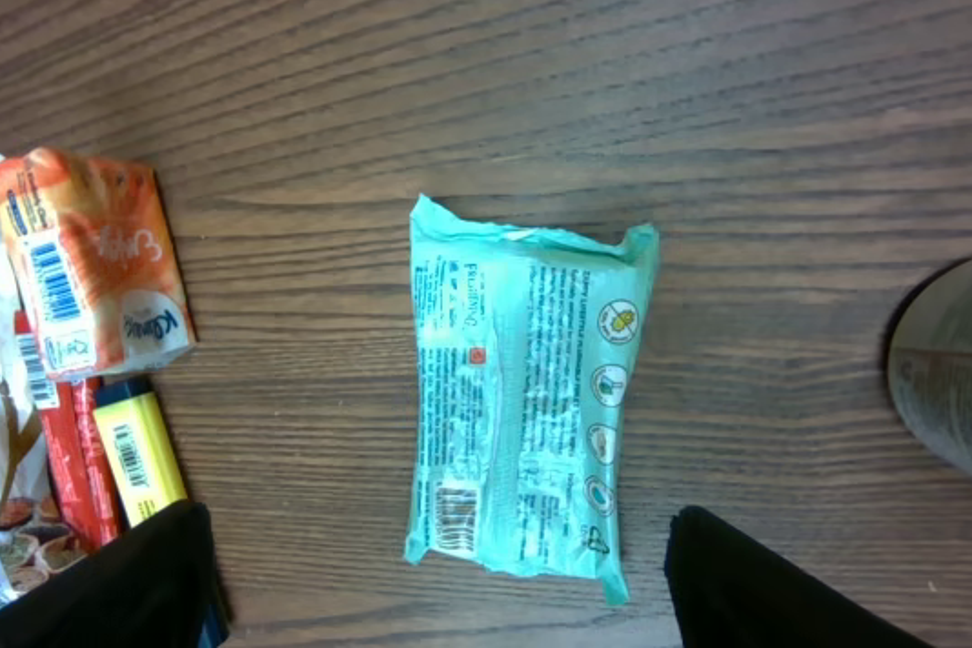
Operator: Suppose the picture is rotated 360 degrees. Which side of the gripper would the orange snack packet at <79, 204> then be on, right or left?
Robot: left
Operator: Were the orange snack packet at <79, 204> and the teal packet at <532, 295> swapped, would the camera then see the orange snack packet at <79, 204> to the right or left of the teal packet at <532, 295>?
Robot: right
